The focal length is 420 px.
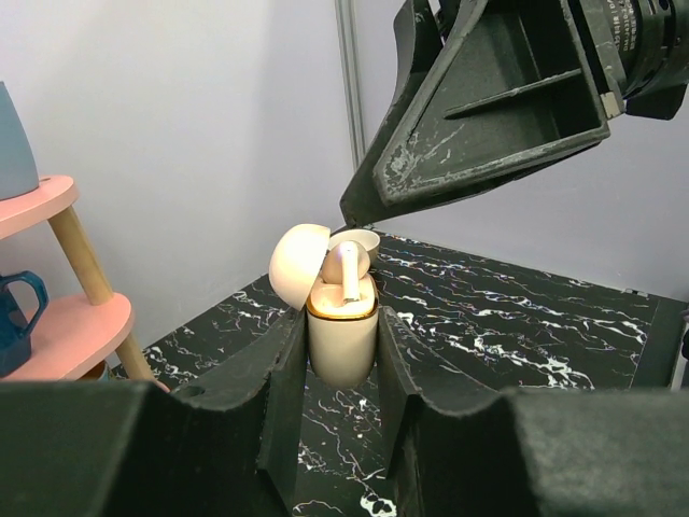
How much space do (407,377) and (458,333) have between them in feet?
2.144

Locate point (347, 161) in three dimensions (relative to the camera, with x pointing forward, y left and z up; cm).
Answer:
(107.7, -0.3, 26.0)

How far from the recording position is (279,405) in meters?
0.079

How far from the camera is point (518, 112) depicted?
0.147 metres

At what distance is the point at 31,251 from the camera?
59.7 cm

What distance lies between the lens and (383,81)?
0.948 metres

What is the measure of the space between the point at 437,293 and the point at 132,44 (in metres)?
0.661

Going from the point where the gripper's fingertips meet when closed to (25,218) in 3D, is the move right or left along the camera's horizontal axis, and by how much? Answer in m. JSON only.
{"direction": "left", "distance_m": 0.296}

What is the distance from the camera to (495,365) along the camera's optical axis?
633 millimetres

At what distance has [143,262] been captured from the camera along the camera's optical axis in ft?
2.408

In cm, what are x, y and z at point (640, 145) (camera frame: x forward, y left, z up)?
(69.2, -49.1, 19.5)

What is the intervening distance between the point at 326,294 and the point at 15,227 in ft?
1.276

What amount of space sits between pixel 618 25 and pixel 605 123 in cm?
6.2

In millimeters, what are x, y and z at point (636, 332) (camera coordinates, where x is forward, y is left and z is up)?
(656, -460, -110)

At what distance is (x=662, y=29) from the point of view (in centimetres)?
17.7

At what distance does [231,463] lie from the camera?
55 millimetres

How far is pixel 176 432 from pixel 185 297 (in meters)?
0.834

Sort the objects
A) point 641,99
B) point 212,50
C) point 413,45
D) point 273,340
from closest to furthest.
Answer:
point 273,340
point 413,45
point 641,99
point 212,50

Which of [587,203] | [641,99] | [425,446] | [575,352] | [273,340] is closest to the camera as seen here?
[425,446]

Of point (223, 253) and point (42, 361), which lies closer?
point (42, 361)

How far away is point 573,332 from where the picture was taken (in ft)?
2.208

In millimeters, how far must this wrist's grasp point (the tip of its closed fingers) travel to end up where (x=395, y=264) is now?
784

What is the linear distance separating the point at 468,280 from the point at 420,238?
229mm

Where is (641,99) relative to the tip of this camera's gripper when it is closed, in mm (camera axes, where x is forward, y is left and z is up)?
(68, -156, 104)

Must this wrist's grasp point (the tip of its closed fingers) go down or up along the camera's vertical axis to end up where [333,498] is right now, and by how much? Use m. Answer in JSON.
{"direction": "down", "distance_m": 0.254}

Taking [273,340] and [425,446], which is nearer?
[425,446]

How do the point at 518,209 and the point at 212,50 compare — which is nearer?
the point at 212,50
